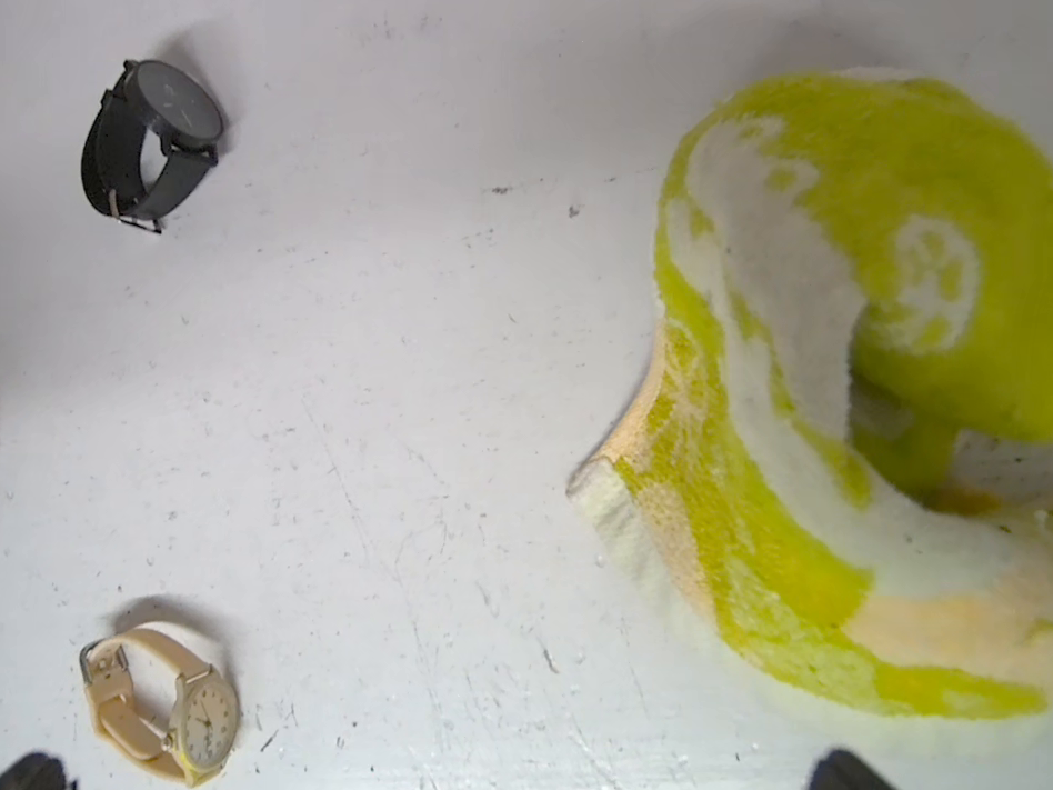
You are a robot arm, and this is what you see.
If this photo were printed and then turned round through a half circle, which side would the cloth seen at 883,297 be on, right or left?

left

If you stood in front of the camera facing into its lens, which hand would be on the side of the black watch seen at 158,102: right or left?

right

If the image were cropped to keep only x >= width / 2, would the beige watch seen at 188,750 be cut out?

yes

